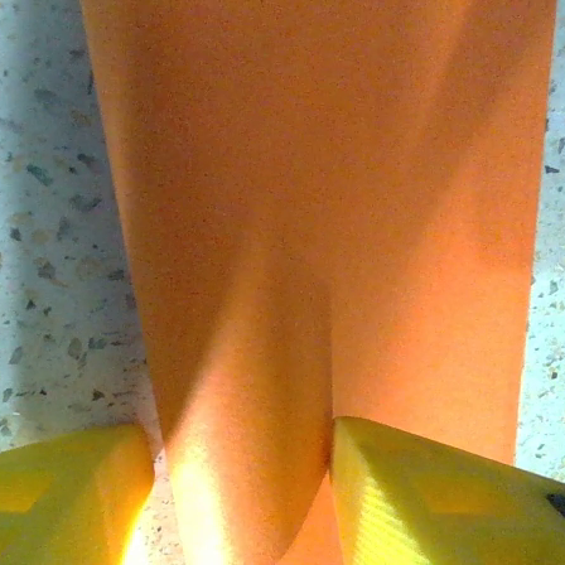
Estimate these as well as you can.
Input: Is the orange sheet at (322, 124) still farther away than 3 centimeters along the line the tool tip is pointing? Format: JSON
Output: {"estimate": false}
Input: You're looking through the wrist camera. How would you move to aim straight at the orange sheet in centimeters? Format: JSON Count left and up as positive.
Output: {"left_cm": -1.5, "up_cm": 5.6}
